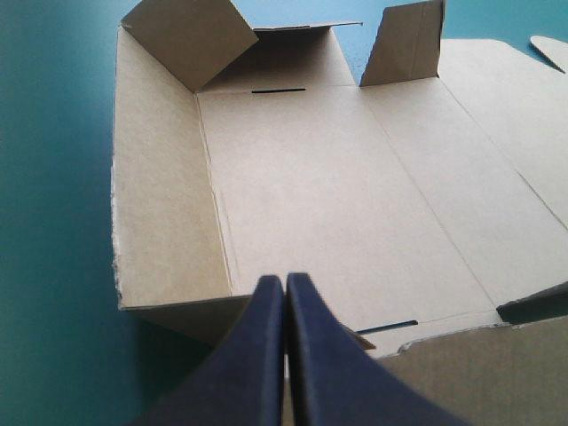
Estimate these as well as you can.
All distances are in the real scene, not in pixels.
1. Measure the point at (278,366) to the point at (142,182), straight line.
It comes to 21.4 cm.
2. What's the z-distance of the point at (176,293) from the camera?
Estimated at 24.5 cm.
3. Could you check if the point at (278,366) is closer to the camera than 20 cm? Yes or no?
yes
